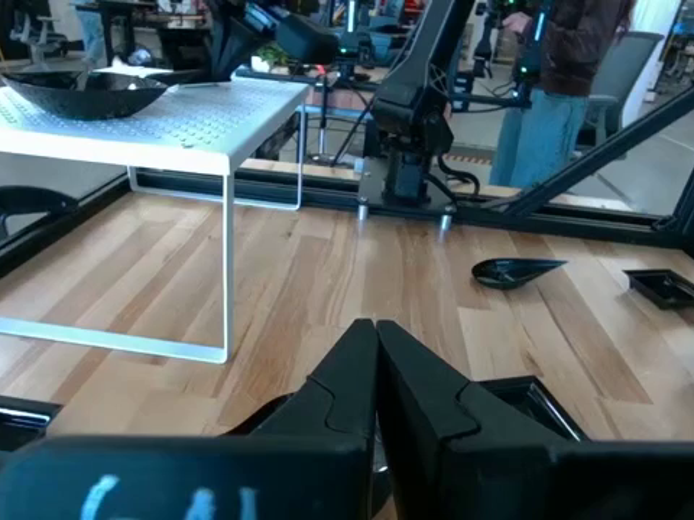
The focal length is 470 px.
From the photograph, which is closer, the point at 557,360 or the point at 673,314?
the point at 557,360

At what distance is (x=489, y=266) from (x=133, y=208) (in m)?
0.43

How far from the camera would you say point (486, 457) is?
5.0 centimetres

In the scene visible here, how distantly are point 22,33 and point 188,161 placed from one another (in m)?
5.40

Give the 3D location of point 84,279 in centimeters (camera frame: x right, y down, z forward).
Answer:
(-23.9, 1.8, 42.0)

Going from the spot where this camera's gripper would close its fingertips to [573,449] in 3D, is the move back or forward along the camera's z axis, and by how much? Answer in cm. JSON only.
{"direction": "back", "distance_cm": 7.4}

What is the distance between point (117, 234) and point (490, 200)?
47.3 centimetres

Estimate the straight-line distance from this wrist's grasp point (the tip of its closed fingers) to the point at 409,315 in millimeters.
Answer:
315

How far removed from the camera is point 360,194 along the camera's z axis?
0.62 m

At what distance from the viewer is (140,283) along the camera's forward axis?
425mm

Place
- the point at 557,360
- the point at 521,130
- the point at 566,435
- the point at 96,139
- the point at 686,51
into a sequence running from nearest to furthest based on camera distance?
1. the point at 96,139
2. the point at 566,435
3. the point at 557,360
4. the point at 521,130
5. the point at 686,51

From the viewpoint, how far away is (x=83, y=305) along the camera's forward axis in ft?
1.27

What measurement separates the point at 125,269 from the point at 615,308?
1.569 feet

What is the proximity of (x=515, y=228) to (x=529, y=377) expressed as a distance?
0.32 m

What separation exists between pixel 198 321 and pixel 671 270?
50.6cm

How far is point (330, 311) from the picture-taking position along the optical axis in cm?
41.3

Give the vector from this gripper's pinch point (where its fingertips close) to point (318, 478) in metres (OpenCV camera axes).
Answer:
(-0.010, -0.004, -0.075)

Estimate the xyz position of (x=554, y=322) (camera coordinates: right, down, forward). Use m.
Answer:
(0.189, 0.057, 0.429)

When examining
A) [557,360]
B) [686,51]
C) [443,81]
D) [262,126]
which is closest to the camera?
[262,126]

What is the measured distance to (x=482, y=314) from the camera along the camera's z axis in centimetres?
43.3

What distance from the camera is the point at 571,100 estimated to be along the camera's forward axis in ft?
5.22

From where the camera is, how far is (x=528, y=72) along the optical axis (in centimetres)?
158.7

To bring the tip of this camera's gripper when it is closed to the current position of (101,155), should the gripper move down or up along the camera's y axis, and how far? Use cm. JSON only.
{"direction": "up", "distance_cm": 8.2}

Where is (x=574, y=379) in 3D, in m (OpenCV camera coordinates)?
(0.176, 0.092, 0.362)

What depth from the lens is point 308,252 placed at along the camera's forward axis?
512 millimetres

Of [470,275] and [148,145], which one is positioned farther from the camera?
[470,275]

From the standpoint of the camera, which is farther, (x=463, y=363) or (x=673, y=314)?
(x=673, y=314)
